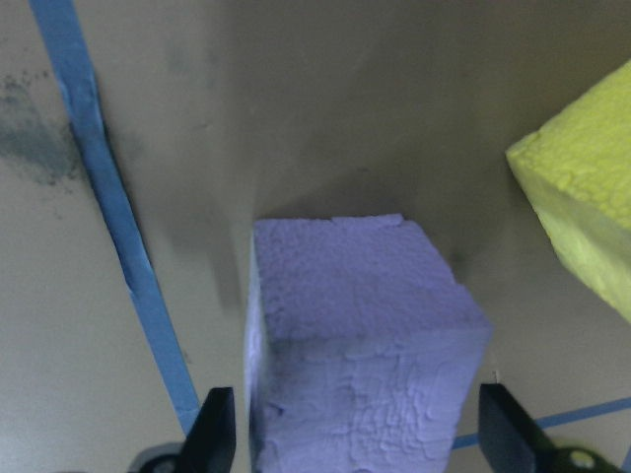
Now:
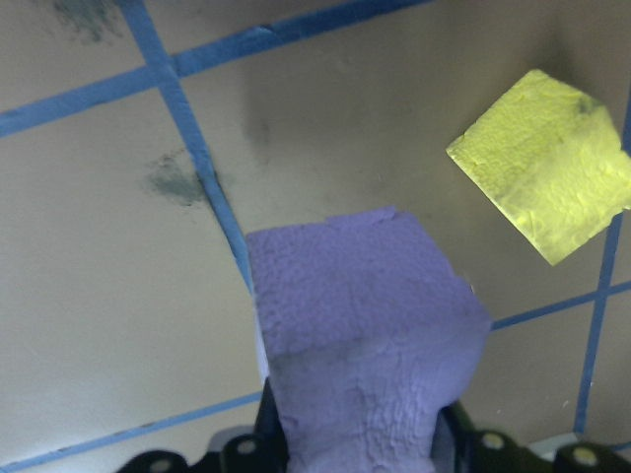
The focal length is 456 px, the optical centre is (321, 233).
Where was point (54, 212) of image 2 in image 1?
out of view
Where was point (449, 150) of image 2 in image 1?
[512, 153]
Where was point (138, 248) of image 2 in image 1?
out of view
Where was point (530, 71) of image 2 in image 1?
out of view
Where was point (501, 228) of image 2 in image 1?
[557, 292]
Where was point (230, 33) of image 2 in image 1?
out of view
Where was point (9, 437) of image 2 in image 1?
out of view
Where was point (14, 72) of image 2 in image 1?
out of view
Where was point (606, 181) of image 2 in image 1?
out of view
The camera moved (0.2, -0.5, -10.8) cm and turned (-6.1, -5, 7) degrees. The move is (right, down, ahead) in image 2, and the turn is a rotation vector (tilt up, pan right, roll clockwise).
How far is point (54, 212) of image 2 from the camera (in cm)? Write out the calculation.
Same point in image 1: out of view, so can't triangulate
Depth by eye ≈ 23.5 cm
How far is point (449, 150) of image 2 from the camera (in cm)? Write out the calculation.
Same point in image 1: (512, 153)
Lens distortion: small
With the camera's turn undone = (512, 153) rotated by (6.1, 5, -7) degrees = (552, 70)
Parallax in x = 552 − 449 = 103 px
Pixels from centre = 552 − 321 = 231 px
Depth = (focal length × move right − pixels from centre × move ahead) ÷ parallax = (456 × 0.2 − 231 × (-10.8)) ÷ 103 = (91.2 − (-2494.8)) ÷ 103 = 2586 ÷ 103 = 25.1 cm
